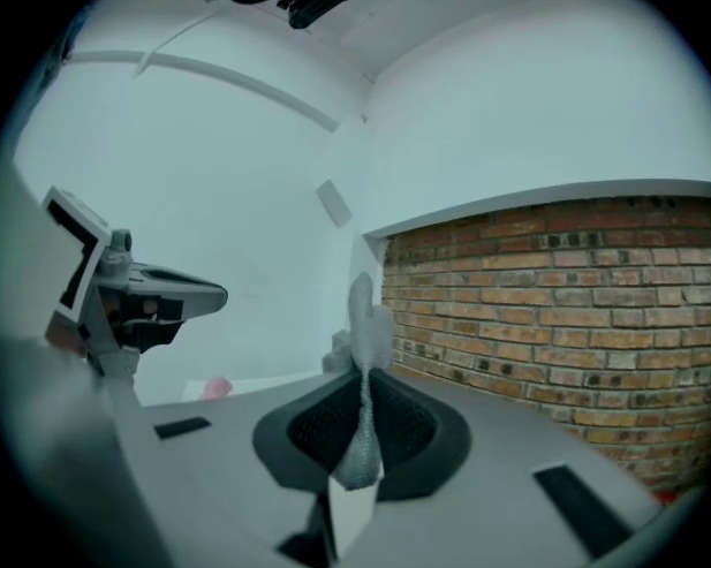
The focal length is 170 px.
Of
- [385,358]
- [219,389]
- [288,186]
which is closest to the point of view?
[385,358]

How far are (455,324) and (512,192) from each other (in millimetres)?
477

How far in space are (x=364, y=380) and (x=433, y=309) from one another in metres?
0.642

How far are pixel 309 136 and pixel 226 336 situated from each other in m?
1.120

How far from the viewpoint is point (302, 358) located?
786mm

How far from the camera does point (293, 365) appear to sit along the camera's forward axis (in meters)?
0.754

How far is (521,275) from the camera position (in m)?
0.423

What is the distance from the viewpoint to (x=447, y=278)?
0.632 metres

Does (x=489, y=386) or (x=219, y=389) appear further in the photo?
(x=489, y=386)

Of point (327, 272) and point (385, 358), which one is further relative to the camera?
point (327, 272)

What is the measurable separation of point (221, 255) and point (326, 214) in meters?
0.550

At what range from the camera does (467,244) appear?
583mm

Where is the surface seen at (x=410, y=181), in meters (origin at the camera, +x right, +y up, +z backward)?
(0.225, 0.427, -0.638)

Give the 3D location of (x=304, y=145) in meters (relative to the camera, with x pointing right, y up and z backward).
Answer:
(-0.296, 0.778, -0.816)

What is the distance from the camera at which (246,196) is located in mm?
651

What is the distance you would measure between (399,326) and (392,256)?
1.169ft

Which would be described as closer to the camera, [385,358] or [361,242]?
[385,358]

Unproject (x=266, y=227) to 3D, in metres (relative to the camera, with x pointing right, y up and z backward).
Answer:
(-0.395, 0.249, -0.712)

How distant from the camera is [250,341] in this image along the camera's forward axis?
25.52 inches

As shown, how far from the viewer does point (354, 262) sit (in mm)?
823

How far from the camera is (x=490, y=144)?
38.8cm

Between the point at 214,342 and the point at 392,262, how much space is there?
86.8cm

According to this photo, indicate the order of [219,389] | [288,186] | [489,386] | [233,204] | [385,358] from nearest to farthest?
[385,358] < [219,389] < [489,386] < [233,204] < [288,186]
